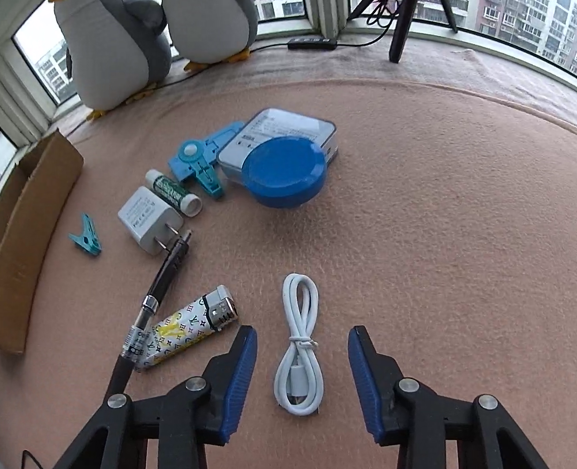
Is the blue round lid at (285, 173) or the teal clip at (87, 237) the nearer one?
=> blue round lid
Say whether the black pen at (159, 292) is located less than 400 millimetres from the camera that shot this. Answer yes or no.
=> Yes.
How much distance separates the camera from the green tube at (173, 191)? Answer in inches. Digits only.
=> 7.6
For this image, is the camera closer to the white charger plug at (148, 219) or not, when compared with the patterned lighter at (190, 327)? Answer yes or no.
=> No.
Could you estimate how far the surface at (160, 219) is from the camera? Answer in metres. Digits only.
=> 0.175
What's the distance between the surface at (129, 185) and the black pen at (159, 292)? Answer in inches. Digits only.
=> 5.4
